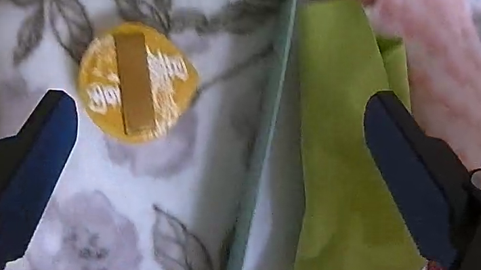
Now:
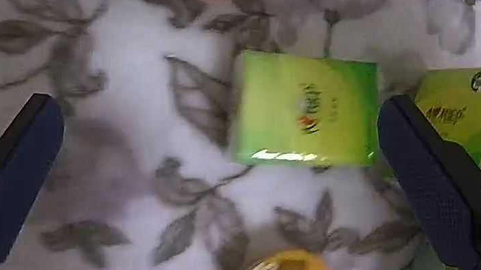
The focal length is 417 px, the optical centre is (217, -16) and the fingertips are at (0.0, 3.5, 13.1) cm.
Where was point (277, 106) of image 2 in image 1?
out of view
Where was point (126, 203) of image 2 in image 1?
out of view
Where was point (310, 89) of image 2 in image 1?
out of view
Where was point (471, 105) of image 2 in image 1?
out of view
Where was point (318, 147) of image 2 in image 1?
out of view
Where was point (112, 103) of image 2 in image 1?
out of view
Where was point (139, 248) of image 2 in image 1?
[1, 51]
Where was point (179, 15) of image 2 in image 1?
out of view
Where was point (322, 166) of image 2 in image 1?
out of view
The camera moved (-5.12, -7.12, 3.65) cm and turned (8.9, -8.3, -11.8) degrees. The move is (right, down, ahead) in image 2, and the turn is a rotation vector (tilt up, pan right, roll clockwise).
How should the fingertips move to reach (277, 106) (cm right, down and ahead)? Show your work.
In image 1: out of view, so can't triangulate
Depth ≈ 16.0 cm
Right of the camera ≈ 2.4 cm
Down from the camera ≈ 4.9 cm
Offset = (right, down, depth) − fingertips = (2.4, 4.9, 16.0) − (0.0, 3.5, 13.1) = (2.4, 1.4, 2.9) cm
Is that point where the fingertips would close? no
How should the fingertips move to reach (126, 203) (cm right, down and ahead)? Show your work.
In image 1: out of view, so can't triangulate
Depth ≈ 15.7 cm
Right of the camera ≈ -3.9 cm
Down from the camera ≈ 9.3 cm
Offset = (right, down, depth) − fingertips = (-3.9, 9.3, 15.7) − (0.0, 3.5, 13.1) = (-3.9, 5.8, 2.6) cm
Is that point where the fingertips would close? no
